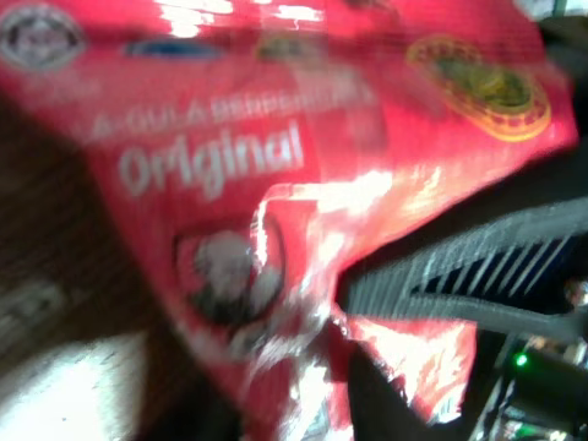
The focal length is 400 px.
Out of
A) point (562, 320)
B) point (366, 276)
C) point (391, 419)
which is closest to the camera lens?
point (391, 419)

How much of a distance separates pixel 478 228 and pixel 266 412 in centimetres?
5.6

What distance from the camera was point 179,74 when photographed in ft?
0.22

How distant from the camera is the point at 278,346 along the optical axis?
7.7 centimetres

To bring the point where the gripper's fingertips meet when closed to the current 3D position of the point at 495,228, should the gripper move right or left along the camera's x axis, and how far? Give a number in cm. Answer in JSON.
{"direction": "right", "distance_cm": 4.1}

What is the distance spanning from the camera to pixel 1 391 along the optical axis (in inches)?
3.21

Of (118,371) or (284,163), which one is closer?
(284,163)

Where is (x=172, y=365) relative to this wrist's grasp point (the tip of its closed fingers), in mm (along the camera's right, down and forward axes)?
(-33, 8, 18)

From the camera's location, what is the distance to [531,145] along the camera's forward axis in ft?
0.25

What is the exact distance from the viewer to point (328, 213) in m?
0.07

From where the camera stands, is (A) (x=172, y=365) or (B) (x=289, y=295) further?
(A) (x=172, y=365)

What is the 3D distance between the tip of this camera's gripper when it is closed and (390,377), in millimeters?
29

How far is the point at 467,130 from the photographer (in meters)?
0.07

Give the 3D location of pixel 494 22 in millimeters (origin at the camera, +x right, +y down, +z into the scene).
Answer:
(48, -48, 95)

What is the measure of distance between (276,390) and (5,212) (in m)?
0.06

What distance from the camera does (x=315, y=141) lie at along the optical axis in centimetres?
6.8

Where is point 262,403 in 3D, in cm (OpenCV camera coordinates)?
(-0.6, 3.7, 7.9)

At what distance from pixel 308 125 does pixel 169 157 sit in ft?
0.08

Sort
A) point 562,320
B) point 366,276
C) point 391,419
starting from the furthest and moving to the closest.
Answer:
point 562,320 > point 366,276 > point 391,419

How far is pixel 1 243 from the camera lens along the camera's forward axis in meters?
0.07

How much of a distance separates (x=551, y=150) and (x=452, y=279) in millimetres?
33

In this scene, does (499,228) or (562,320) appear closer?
(499,228)

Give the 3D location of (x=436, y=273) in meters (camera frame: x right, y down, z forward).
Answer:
(0.030, 0.011, 0.085)

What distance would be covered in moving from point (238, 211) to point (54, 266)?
0.05 m

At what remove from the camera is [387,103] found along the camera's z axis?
0.07 metres

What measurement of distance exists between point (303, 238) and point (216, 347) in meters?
0.03

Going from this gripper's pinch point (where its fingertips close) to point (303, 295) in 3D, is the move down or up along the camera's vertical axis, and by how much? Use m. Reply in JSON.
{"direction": "up", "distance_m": 0.020}
